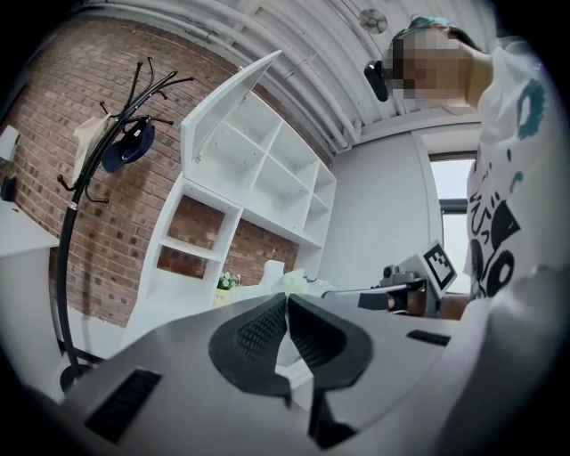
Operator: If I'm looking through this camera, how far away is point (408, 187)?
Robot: I'd say 968 mm.
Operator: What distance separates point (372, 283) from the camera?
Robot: Close to 960 mm.
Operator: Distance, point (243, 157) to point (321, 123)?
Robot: Straight line: 1137 mm.
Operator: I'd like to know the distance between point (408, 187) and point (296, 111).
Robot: Around 1424 mm, point to point.
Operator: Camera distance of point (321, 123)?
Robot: Roughly 1278 mm.
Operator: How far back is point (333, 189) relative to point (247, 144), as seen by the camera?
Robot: 543 mm farther.
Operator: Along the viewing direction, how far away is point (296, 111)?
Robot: That's 1259 mm.
